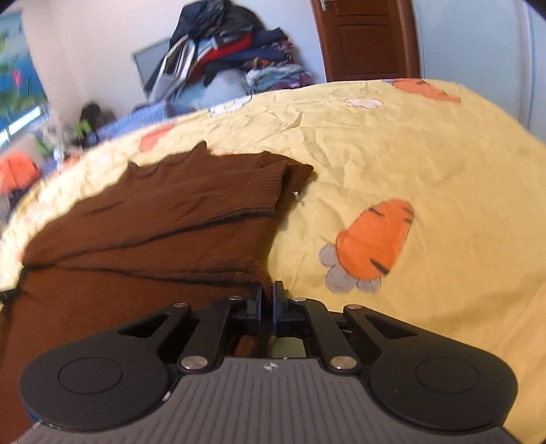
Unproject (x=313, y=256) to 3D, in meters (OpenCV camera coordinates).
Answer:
(0.028, 0.018, 0.165)

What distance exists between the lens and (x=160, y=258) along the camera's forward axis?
19.3 cm

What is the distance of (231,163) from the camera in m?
0.277

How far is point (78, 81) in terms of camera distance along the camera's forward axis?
1.908 meters

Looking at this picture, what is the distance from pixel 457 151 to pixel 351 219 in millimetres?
158

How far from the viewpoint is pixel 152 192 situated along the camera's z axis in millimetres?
284

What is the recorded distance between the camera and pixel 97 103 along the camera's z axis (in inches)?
84.52

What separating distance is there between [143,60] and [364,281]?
2709 mm

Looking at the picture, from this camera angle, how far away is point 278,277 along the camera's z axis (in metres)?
0.159

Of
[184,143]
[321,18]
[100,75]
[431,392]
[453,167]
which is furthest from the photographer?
[100,75]

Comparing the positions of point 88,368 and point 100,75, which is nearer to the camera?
point 88,368

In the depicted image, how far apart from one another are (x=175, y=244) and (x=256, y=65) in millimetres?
1806

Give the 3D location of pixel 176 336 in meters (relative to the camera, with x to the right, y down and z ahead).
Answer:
(-0.029, 0.034, 0.070)

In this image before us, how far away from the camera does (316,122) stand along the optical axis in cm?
32.2

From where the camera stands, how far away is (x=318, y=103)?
0.379m

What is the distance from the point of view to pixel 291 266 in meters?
0.163

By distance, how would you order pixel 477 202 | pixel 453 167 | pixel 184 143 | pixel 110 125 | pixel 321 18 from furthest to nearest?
pixel 321 18, pixel 110 125, pixel 184 143, pixel 453 167, pixel 477 202

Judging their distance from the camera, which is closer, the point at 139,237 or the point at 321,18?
the point at 139,237

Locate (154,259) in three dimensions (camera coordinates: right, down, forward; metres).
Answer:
(-0.095, 0.025, 0.193)

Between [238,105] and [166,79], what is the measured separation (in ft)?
4.481

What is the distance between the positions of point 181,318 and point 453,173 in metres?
0.237

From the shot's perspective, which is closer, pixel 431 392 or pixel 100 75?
pixel 431 392

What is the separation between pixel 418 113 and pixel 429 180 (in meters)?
0.165
